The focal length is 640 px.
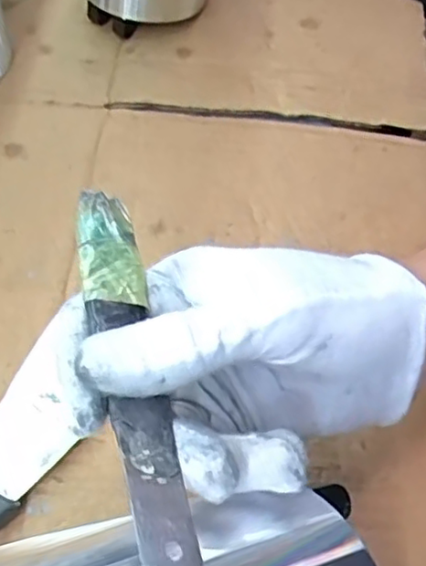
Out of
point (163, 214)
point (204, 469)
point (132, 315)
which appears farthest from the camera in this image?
point (163, 214)

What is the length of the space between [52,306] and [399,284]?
0.18 metres

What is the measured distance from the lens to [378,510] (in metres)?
0.28

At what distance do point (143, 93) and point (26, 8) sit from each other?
13.0 cm

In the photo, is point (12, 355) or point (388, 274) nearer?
point (388, 274)

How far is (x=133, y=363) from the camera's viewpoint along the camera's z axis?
18.0 cm

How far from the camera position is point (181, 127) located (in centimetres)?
40.5

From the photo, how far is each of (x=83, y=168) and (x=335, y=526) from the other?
0.836 ft

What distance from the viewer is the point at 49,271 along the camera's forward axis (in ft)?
1.12

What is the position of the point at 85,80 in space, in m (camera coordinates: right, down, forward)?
(-0.085, -0.133, 0.426)

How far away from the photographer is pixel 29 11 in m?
0.47

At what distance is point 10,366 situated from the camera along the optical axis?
12.04 inches

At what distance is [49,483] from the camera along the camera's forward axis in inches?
10.81

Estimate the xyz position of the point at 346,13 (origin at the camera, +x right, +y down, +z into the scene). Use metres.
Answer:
(0.092, -0.190, 0.476)

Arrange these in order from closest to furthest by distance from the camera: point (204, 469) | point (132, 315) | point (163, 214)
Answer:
point (204, 469) → point (132, 315) → point (163, 214)

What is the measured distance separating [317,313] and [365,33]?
1.076ft

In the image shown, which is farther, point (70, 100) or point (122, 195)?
point (70, 100)

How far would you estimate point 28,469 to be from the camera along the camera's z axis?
0.893ft

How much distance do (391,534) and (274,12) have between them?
356 mm

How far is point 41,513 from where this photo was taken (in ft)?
0.88

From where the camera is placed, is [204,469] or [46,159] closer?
[204,469]

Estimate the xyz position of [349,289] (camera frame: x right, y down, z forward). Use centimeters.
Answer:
(4.4, 0.3, 21.5)

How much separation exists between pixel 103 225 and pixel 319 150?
0.21m
